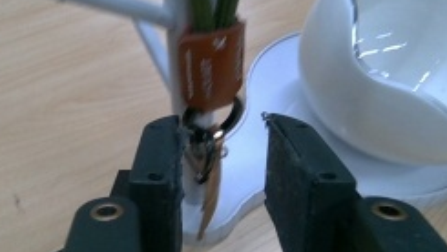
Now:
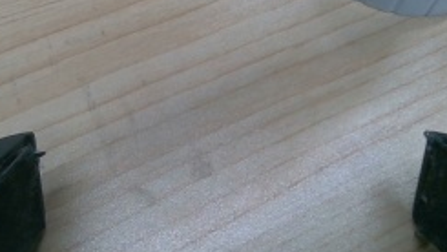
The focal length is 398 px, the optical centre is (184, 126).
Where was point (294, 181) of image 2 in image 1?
out of view
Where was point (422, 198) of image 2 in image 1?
on the gripper
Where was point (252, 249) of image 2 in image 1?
out of view
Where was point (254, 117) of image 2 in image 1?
out of view
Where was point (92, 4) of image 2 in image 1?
out of view
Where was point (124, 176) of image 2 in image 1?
out of view
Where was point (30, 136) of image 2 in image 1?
on the gripper
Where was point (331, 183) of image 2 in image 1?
out of view
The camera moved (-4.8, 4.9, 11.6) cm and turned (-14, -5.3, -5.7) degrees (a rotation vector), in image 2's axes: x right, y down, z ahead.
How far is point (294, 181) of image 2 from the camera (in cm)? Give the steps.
Match in image 1: out of view, so can't triangulate
Depth by eye ≈ 10.3 cm
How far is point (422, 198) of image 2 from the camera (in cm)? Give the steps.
Match in image 1: it moves with the camera, so can't triangulate
Depth by eye ≈ 8.4 cm
